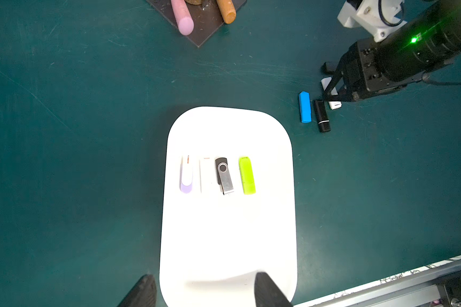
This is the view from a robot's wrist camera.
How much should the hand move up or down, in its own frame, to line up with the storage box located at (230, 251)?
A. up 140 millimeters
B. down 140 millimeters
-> B
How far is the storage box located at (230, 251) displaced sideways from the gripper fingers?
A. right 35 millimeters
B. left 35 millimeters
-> A
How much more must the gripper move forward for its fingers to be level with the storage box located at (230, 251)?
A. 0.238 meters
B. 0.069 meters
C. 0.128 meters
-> C
